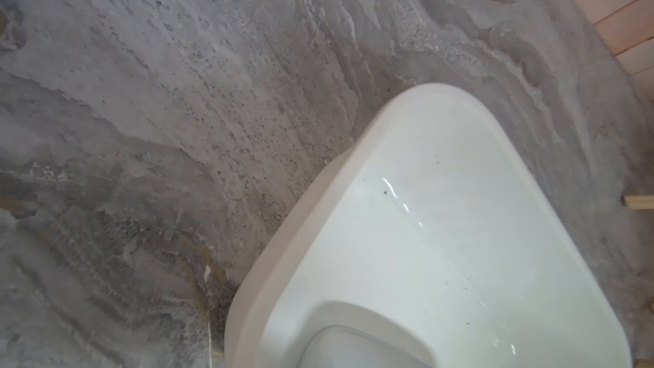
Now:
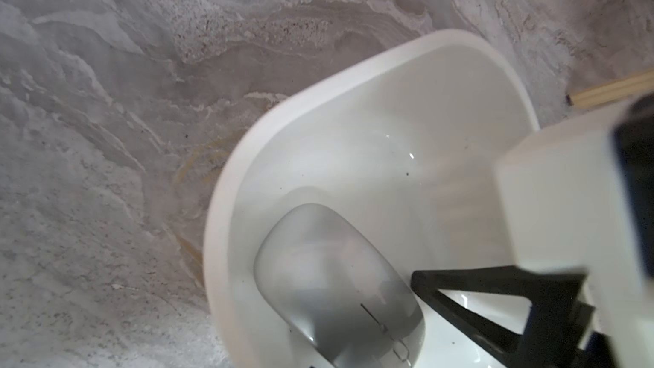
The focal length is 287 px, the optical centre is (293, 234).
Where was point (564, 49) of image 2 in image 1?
[624, 161]
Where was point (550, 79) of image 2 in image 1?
[611, 177]
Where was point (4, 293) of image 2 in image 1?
[268, 130]
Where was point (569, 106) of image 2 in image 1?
[622, 205]
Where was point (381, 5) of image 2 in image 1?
[514, 69]
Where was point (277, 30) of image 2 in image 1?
[452, 54]
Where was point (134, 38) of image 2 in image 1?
[378, 19]
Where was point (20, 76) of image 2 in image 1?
[319, 10]
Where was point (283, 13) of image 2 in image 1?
[458, 45]
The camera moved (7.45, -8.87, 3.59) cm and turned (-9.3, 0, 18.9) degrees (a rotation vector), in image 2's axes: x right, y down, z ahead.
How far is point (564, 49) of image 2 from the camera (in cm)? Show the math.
Match in image 1: (624, 161)
Lens distortion: small, but non-square pixels can throw off triangulation
Depth by eye ≈ 26.9 cm
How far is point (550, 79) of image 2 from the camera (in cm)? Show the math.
Match in image 1: (611, 177)
Lens distortion: small, but non-square pixels can throw off triangulation
Depth by eye ≈ 25.8 cm
